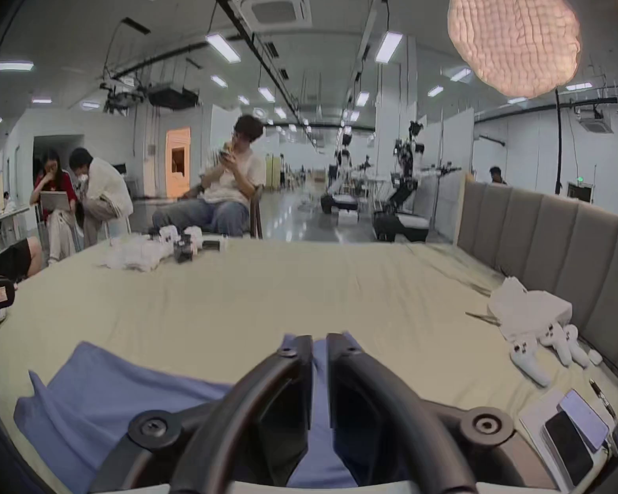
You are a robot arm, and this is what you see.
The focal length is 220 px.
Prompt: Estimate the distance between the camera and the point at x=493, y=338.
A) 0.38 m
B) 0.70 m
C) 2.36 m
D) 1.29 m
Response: A

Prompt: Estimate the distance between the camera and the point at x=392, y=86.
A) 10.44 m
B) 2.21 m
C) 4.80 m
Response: C

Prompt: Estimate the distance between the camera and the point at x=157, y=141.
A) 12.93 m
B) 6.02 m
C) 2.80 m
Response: B

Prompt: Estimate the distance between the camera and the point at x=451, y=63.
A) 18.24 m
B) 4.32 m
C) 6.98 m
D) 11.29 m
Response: B

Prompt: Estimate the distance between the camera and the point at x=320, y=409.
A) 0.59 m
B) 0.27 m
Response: B

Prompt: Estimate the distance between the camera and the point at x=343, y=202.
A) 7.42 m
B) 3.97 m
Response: B

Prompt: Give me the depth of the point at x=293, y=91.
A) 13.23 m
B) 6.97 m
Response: B

